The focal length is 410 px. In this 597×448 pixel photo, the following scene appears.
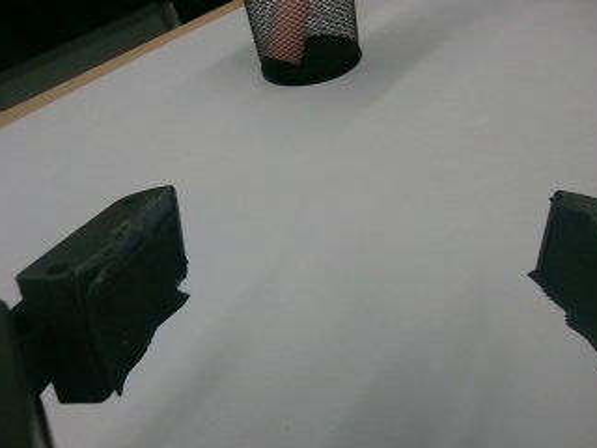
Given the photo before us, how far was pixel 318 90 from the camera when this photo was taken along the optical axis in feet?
0.99

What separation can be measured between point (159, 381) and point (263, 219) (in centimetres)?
9.0

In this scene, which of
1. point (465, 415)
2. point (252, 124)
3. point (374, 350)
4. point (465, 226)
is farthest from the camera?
point (252, 124)

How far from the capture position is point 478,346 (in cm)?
13.8

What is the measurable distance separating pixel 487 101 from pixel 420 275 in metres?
0.15

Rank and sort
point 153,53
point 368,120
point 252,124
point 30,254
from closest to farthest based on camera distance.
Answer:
1. point 30,254
2. point 368,120
3. point 252,124
4. point 153,53

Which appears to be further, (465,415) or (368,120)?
(368,120)

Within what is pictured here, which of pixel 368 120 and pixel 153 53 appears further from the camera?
pixel 153 53

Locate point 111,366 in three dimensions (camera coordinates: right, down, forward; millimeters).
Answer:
(-31, 24, 71)

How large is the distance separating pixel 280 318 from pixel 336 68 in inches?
8.50

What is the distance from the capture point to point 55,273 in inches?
2.60

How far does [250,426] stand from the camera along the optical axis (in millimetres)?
137

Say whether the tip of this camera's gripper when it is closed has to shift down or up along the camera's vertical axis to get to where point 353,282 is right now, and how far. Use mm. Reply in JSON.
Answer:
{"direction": "down", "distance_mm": 23}

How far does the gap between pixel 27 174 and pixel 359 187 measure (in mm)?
235

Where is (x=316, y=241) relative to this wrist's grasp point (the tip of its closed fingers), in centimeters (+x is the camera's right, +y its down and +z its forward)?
(-1.0, 0.6, 8.2)

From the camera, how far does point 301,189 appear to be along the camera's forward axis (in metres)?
0.22

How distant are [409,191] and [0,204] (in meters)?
0.26

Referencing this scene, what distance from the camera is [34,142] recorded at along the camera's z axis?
329 millimetres

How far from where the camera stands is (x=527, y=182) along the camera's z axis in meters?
0.19

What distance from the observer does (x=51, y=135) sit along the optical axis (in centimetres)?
33.5

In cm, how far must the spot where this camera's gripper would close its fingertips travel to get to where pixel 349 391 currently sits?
6.2

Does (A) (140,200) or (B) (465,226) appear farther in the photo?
(B) (465,226)

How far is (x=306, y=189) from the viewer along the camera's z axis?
222 millimetres

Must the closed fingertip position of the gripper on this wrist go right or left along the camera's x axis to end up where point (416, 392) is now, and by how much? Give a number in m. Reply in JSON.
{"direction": "right", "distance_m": 0.020}

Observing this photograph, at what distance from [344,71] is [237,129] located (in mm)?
98

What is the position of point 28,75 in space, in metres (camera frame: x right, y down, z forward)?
(-0.928, -0.514, 1.476)

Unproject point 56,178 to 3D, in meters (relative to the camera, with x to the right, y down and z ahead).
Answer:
(-0.161, -0.031, 0.284)
